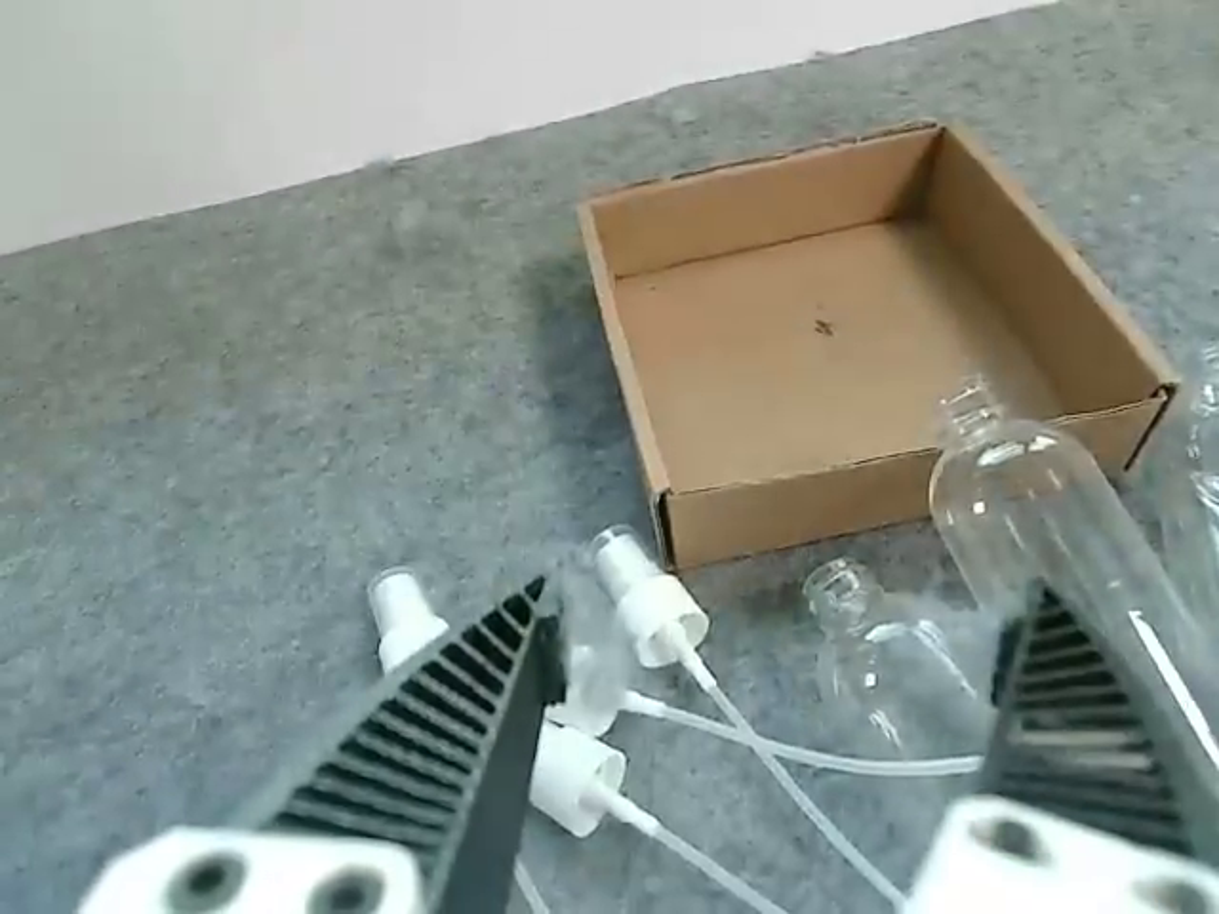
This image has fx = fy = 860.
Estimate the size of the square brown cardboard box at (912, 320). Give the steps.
Real size ≈ 15.1 cm
Edge pixels: (621, 386), (1100, 279)
Apparent size = √((1100 − 621)² + (386 − 279)²) = 491 px
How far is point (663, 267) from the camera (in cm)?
35.7
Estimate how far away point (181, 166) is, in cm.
43.0
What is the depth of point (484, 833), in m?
0.092
